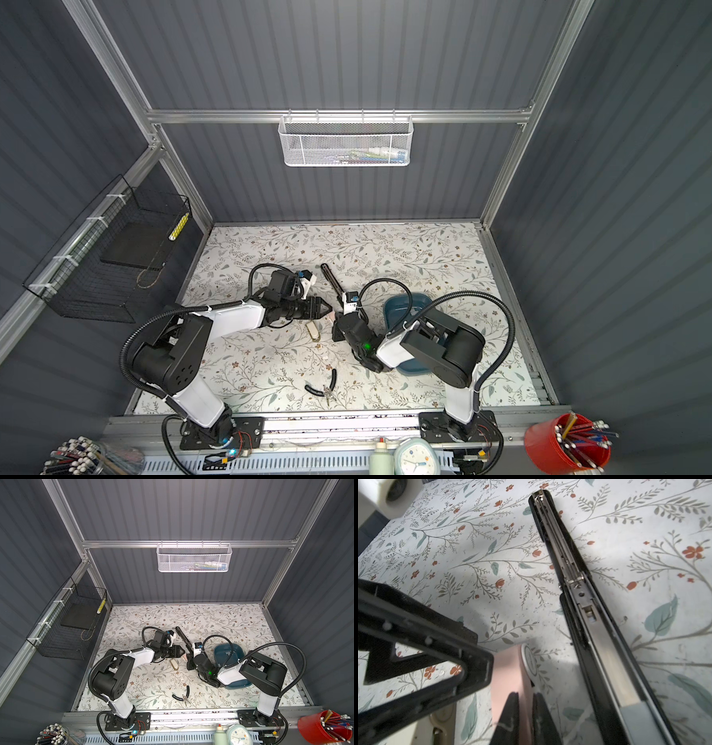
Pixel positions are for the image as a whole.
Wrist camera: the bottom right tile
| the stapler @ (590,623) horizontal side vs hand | right |
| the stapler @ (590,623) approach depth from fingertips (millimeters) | 32 |
